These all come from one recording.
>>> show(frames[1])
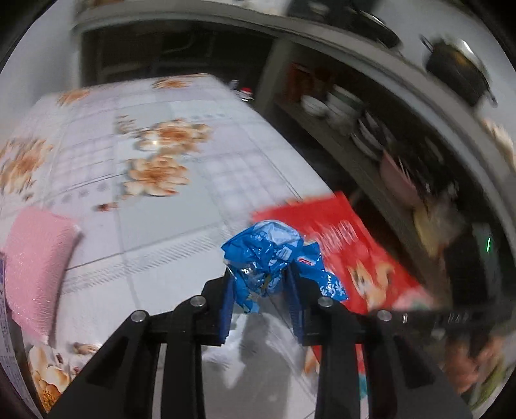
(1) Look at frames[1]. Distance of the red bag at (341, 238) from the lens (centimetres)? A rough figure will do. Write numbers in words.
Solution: Nineteen centimetres
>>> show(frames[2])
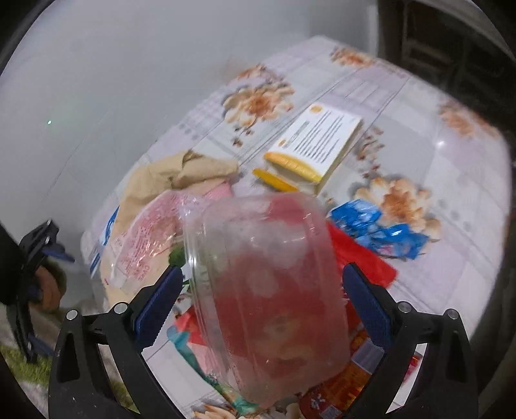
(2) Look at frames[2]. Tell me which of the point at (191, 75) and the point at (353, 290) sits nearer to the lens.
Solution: The point at (353, 290)
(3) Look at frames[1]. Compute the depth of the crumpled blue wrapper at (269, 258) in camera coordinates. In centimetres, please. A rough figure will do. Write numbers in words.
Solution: Eleven centimetres
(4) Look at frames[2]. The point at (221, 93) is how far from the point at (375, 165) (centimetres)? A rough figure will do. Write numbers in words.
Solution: Twenty-eight centimetres
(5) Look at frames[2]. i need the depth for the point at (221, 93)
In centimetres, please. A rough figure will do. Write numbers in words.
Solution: Thirty-one centimetres
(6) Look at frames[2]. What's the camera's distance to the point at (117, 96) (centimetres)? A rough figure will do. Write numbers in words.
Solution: Twenty-three centimetres
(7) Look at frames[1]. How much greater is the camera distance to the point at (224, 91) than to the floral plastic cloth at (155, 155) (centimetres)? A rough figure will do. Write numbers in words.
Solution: Nineteen centimetres
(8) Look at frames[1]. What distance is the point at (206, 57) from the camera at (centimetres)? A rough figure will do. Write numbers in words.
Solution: Ninety-two centimetres
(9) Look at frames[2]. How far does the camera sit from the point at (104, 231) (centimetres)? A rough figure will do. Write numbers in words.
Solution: Twenty-five centimetres
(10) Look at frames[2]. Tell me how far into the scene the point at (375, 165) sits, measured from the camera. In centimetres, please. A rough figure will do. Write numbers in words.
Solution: Twenty centimetres
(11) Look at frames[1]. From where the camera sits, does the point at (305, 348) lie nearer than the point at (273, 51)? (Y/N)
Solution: Y
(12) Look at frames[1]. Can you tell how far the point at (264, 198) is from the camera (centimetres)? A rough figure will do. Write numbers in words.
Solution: Twenty-two centimetres
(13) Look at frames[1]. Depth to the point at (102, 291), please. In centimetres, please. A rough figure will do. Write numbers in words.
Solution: Eleven centimetres
